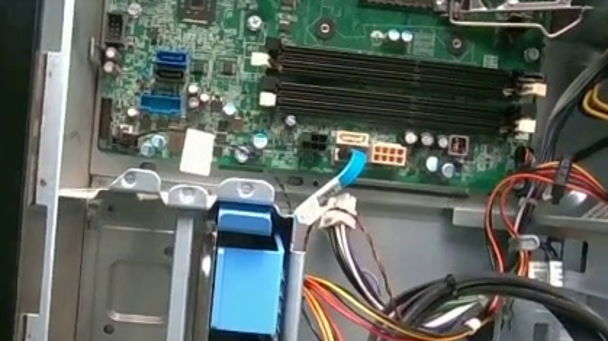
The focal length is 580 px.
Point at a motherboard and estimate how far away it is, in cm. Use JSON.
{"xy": [311, 10], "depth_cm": 31.8}
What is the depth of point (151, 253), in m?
0.335
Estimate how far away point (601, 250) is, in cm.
26.2
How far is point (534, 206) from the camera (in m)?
0.311
